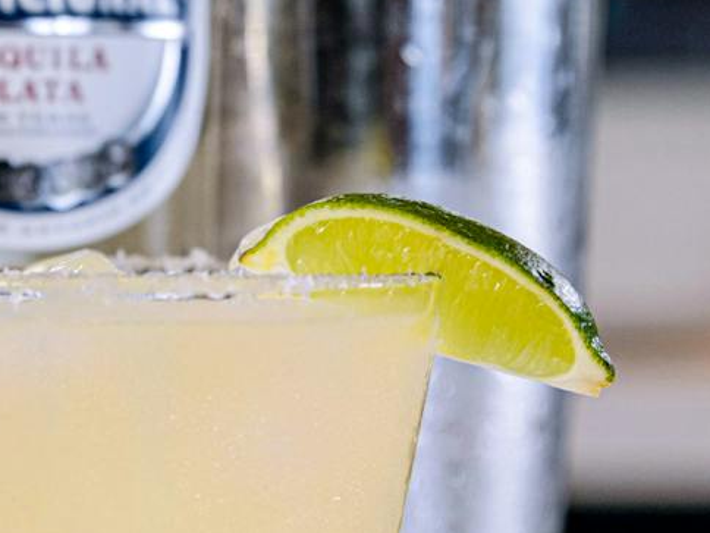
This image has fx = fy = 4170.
Prompt: depth of the metal cocktail shaker at column 477, row 137
Tell me briefly.
Response: Its depth is about 78.2cm.

Prompt: How wide is the lime wedge at column 468, row 292 from the gripper's point of view? Tell me briefly.
Response: 2.2cm or so.

Prompt: i need the depth for the lime wedge at column 468, row 292
Tell me briefly.
Response: Maybe 66.7cm.

Prompt: What would a ruler say the lime wedge at column 468, row 292 is, lengthwise? Tell me briefly.
Response: Estimated 5.7cm.

